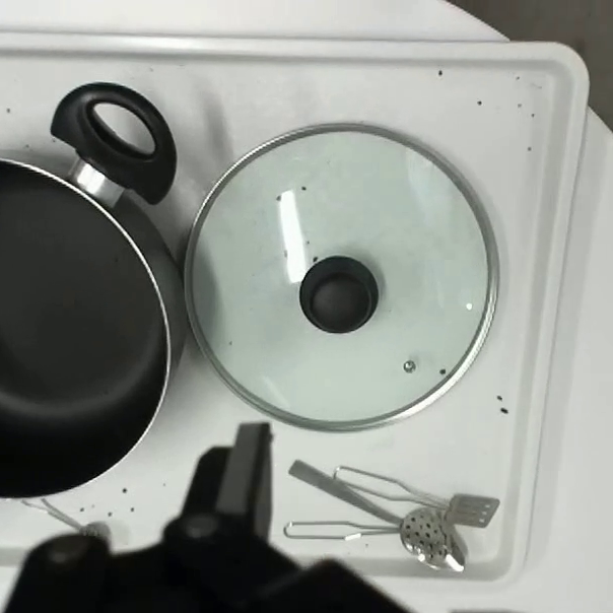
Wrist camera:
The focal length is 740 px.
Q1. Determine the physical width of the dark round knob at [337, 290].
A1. Best guess: 5.9 centimeters.

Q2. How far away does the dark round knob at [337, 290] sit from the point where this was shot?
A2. Approximately 53.8 centimeters.

